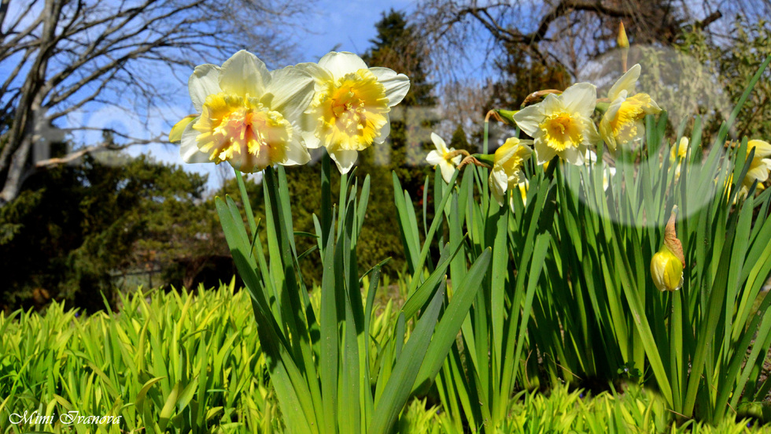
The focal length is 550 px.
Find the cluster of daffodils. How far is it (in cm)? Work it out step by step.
Pixel: (287, 112)
Opposite edges: (171, 131), (403, 98)
Size in pixels = sqrt((403 - 171)**2 + (131 - 98)**2) = 234 px
True size ~ 16.5 cm
Depth = focal length * true size / size in pixels = 550 * 16.5 / 234 = 38.8 cm
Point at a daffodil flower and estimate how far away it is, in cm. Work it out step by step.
Pixel: (246, 115)
Opposite edges: (172, 129), (309, 101)
Size in pixels = sqrt((309 - 172)**2 + (129 - 101)**2) = 140 px
True size ~ 9.6 cm
Depth = focal length * true size / size in pixels = 550 * 9.6 / 140 = 37.7 cm
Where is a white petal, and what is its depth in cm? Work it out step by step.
Pixel: (289, 92)
Opposite edges: (282, 114), (297, 68)
Size in pixels = sqrt((297 - 282)**2 + (114 - 68)**2) = 48 px
True size ~ 3.5 cm
Depth = focal length * true size / size in pixels = 550 * 3.5 / 48 = 40.1 cm
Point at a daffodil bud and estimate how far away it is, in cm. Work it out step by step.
Pixel: (669, 261)
Opposite edges: (666, 290), (673, 213)
Size in pixels = sqrt((673 - 666)**2 + (290 - 213)**2) = 77 px
True size ~ 6.6 cm
Depth = focal length * true size / size in pixels = 550 * 6.6 / 77 = 47.1 cm
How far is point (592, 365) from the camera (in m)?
0.662
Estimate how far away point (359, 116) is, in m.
0.403
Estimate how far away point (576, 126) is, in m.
0.477
